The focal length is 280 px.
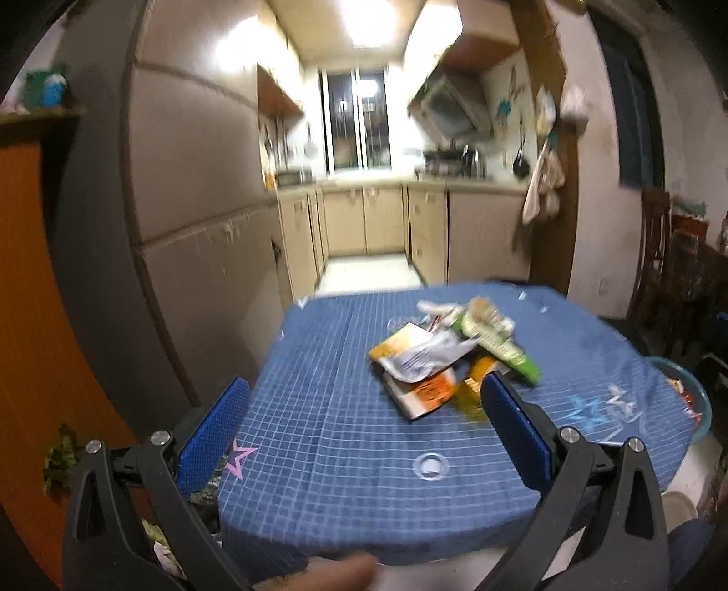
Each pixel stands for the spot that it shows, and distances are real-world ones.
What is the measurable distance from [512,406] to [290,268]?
4.621 feet

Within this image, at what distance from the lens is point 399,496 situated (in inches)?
9.23

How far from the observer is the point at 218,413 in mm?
86

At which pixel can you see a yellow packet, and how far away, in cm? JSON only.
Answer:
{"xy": [468, 398], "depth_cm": 33.5}

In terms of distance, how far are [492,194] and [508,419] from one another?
1384mm

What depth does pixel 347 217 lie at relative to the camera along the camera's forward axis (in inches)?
106.93

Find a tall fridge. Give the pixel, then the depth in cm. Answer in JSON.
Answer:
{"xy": [191, 181], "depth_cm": 44.5}

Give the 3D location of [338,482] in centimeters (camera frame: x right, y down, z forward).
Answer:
(-3.0, 19.6, 25.4)

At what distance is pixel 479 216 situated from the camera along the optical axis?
1.265 meters

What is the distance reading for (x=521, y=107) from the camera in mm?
1123

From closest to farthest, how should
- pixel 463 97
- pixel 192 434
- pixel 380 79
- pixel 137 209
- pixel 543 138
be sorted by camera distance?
pixel 192 434
pixel 137 209
pixel 543 138
pixel 463 97
pixel 380 79

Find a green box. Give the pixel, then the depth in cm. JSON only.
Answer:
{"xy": [505, 348], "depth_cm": 38.1}

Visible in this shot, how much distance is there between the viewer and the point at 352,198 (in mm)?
2638

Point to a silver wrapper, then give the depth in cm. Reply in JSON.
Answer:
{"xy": [422, 357], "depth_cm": 36.3}

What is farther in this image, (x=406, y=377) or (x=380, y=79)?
(x=380, y=79)

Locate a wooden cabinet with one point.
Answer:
(27, 272)

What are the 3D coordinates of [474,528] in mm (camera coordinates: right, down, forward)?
(105, 220, 187)

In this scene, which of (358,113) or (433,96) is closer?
(433,96)

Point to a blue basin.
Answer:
(691, 400)

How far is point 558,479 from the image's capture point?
4.8cm

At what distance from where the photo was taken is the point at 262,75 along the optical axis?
1274 millimetres

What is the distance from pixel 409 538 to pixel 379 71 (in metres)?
3.656

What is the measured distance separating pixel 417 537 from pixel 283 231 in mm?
1340
